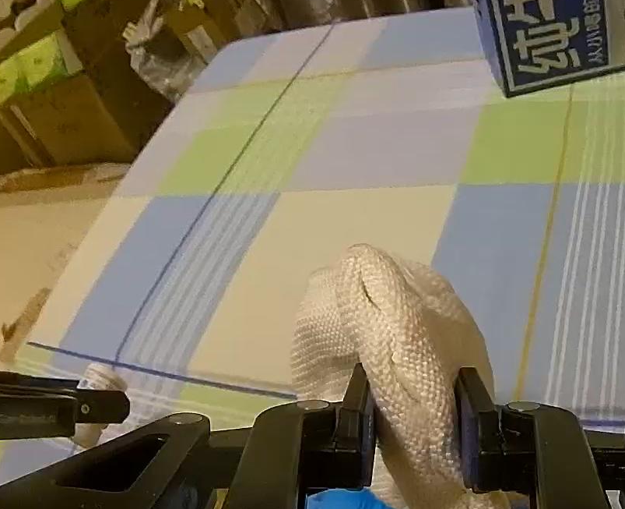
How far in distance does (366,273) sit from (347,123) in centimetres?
39.0

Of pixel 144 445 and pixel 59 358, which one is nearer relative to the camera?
pixel 144 445

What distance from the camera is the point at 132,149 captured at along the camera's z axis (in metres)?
1.246

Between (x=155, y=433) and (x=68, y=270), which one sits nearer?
(x=155, y=433)

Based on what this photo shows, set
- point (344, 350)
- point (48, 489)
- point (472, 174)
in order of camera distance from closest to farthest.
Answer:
point (48, 489) < point (344, 350) < point (472, 174)

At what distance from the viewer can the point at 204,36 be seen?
3.604 ft

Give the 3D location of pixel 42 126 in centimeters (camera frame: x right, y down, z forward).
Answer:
(-64.7, -29.0, 125.5)

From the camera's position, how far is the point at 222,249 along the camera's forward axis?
0.456 meters

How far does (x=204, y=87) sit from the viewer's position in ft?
2.187

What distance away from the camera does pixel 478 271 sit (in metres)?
0.349

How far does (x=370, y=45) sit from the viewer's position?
1.938ft

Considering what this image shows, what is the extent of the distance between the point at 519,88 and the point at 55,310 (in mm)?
445

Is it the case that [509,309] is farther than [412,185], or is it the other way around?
[412,185]

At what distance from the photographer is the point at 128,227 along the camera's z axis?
0.531 meters

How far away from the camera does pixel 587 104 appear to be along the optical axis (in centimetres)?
41.1

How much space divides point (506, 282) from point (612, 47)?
0.231 m

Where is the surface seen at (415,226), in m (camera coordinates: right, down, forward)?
(0.070, -0.019, 0.395)

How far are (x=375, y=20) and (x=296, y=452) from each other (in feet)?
2.057

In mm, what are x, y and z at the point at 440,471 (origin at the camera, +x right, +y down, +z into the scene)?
(26, 47, 117)

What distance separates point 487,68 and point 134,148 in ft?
3.100

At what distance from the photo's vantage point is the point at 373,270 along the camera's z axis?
0.446 ft

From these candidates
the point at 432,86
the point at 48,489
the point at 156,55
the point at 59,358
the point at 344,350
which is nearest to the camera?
the point at 48,489

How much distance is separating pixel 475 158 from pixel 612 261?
0.460ft
